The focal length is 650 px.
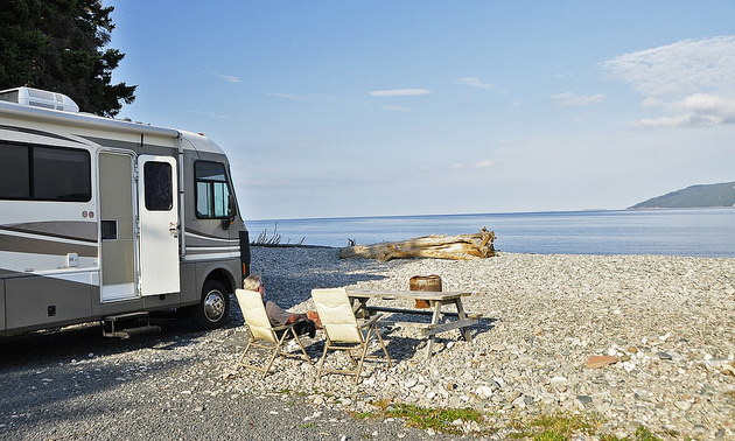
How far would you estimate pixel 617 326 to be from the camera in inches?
365

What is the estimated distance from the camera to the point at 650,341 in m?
8.04

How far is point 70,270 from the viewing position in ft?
26.0

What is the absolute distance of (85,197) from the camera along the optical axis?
26.7 ft

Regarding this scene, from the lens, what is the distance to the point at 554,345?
8094mm

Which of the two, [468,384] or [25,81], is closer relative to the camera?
[468,384]

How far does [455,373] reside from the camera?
706 centimetres

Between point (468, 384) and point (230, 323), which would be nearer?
point (468, 384)

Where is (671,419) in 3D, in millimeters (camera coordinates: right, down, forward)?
(2515, 1646, 5395)

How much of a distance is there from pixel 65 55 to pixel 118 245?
9.34 m

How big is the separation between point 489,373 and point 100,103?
1446 centimetres

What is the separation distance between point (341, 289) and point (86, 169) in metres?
3.66

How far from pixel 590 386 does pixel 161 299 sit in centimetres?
586

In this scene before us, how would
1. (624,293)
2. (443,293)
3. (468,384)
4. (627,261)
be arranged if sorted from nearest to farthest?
(468,384) → (443,293) → (624,293) → (627,261)

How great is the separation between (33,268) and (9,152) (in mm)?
1353

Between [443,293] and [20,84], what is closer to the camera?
[443,293]

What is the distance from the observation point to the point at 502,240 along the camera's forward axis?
171 feet

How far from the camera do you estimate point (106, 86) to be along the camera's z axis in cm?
1820

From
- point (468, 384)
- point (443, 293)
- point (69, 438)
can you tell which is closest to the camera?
point (69, 438)

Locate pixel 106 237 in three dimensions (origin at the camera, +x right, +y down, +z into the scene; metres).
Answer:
(-3.38, 0.22, 8.45)

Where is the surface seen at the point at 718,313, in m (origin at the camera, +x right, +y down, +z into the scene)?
(5.67, 1.50, 10.54)

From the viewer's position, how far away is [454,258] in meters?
20.0

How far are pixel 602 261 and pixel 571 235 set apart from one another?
137ft
